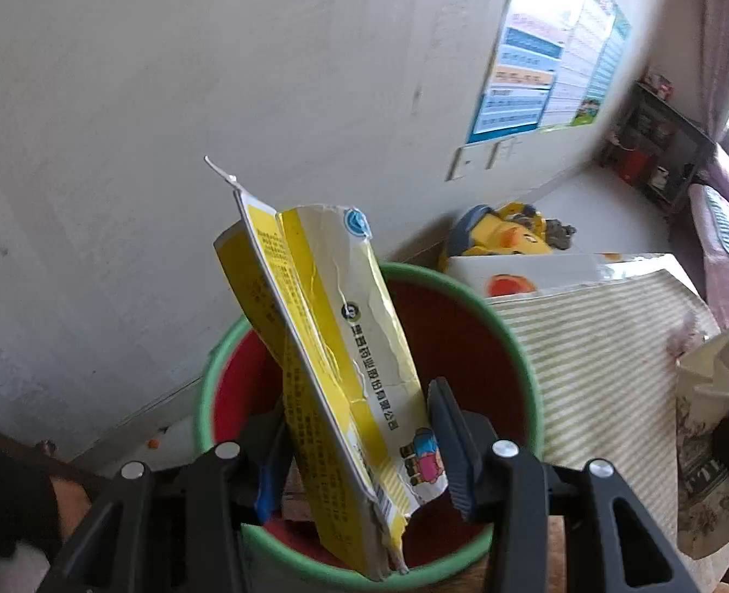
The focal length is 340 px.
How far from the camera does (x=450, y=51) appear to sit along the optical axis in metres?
0.416

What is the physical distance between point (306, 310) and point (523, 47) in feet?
2.475

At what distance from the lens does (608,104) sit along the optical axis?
116.0 cm

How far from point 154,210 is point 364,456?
0.351m

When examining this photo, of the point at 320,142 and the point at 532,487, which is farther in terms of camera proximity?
the point at 320,142

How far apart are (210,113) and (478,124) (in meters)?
0.555

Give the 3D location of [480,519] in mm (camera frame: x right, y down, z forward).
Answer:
(28, 53, 63)

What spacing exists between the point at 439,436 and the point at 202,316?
1.549 ft

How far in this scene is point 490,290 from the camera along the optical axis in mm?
315

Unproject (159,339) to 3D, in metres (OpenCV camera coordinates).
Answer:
(-0.314, 0.064, 0.440)

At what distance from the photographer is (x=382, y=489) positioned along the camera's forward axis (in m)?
0.096

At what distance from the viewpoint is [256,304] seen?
97mm

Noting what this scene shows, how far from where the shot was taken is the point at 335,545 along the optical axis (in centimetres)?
8.5

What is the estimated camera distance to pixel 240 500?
2.51 inches

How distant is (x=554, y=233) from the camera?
1022 mm

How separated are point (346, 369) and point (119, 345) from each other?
45.1 cm

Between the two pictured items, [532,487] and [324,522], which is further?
[324,522]

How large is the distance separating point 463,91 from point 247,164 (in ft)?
1.358

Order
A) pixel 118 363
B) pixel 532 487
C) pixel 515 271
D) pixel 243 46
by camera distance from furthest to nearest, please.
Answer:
pixel 118 363 > pixel 515 271 > pixel 243 46 > pixel 532 487

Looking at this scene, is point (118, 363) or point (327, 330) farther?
point (118, 363)

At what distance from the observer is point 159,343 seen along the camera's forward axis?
445 millimetres

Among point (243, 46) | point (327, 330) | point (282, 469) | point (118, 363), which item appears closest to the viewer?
point (282, 469)

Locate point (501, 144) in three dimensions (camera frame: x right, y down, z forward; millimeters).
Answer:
(350, -391, 744)
